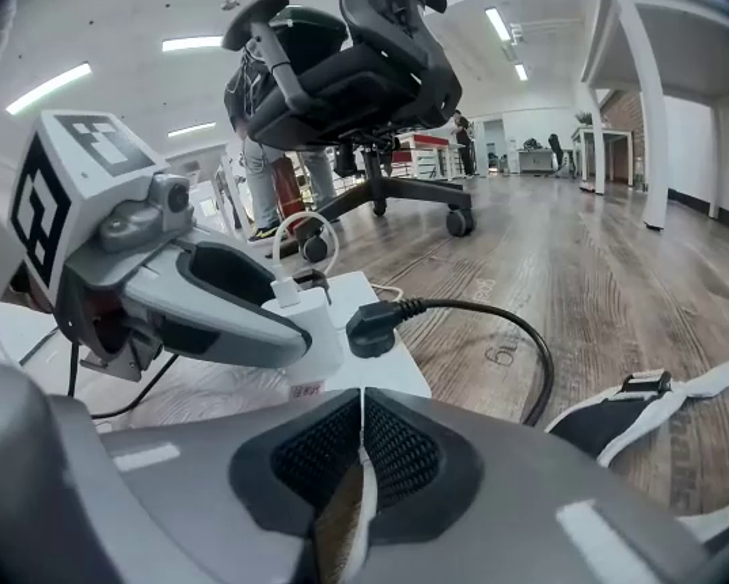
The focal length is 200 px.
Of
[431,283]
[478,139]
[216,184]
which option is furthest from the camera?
[478,139]

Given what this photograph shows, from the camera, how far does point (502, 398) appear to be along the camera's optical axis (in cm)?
11.7

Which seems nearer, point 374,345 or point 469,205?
point 374,345

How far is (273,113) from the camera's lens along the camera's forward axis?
1.337 ft

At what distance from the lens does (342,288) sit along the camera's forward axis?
24.4cm

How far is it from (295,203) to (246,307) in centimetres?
108.3

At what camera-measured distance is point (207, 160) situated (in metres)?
1.143

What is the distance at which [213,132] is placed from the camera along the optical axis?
12.075 feet

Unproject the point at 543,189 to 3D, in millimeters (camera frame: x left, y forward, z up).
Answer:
(-1264, 1064, 720)

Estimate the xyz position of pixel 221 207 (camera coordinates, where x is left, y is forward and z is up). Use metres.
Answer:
(1.544, 1.849, 0.913)

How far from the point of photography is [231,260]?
0.430 feet

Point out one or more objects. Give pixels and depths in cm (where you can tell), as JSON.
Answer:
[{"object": "strip", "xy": [387, 367], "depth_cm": 13.6}, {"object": "office chair", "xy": [353, 68]}, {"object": "charger", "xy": [289, 302], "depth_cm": 12.4}, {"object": "black plug", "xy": [371, 330], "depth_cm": 14.1}]

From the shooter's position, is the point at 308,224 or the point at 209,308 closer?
the point at 209,308

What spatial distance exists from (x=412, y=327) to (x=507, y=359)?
0.094 metres

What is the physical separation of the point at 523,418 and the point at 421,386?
0.241 feet

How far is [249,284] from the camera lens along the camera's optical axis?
14.5 centimetres

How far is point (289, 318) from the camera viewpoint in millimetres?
116

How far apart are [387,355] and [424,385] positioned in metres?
0.033
